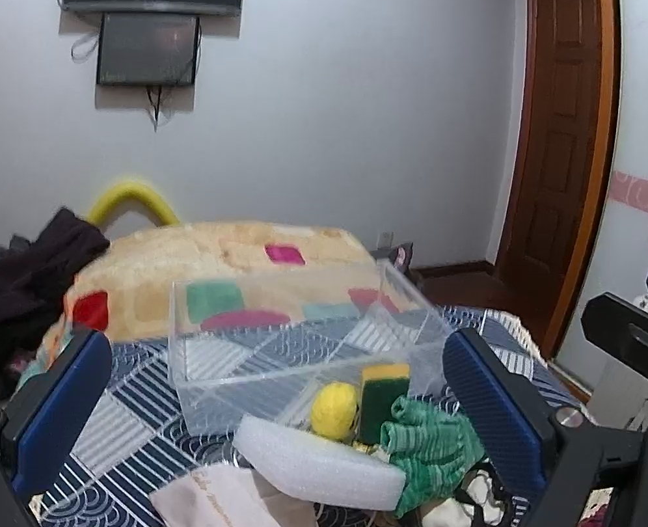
depth at the yellow ball at pixel (334, 406)	0.301m
depth at the green-and-yellow sponge at pixel (382, 400)	0.311m
depth at the beige blanket at pixel (226, 260)	0.854m
depth at the cream pouch at pixel (239, 520)	0.203m
depth at the green knit glove at pixel (434, 442)	0.247m
depth at the blue patterned tablecloth at pixel (122, 455)	0.283m
closer: pixel (482, 510) or pixel (515, 252)	Pixel (482, 510)
camera range to pixel (423, 289)	2.246m
